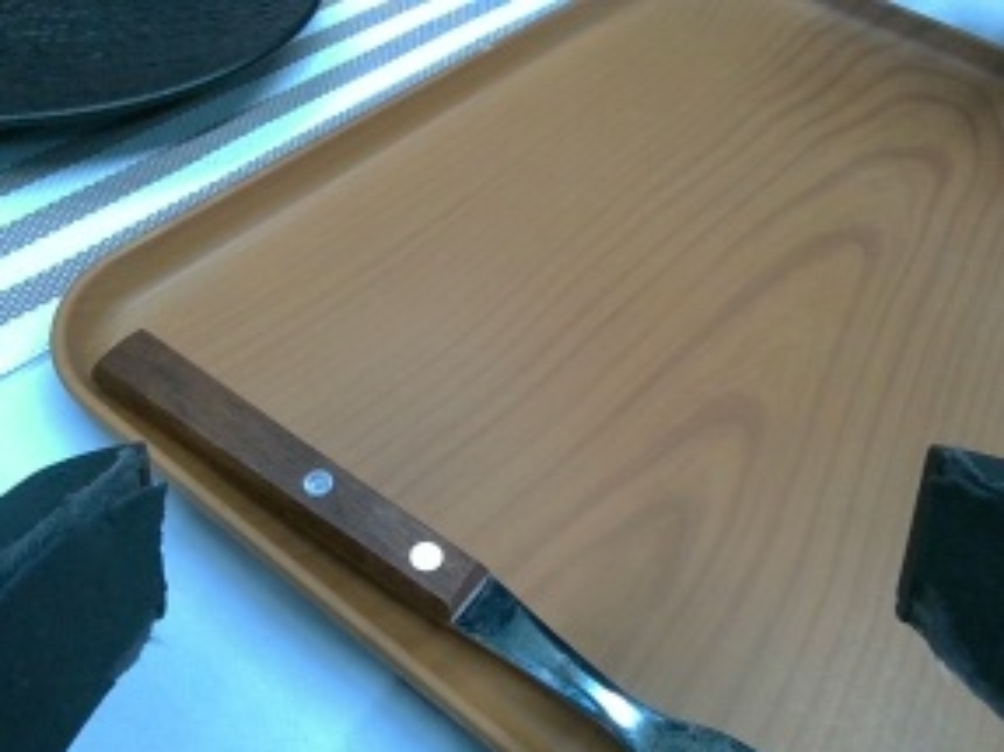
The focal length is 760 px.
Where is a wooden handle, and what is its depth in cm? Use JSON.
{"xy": [278, 470], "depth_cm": 15.6}
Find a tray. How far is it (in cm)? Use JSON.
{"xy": [743, 246], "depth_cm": 23.8}
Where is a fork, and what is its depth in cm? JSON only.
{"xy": [376, 540], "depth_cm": 14.8}
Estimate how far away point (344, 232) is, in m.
0.22
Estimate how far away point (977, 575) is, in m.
0.08
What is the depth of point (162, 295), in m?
0.19
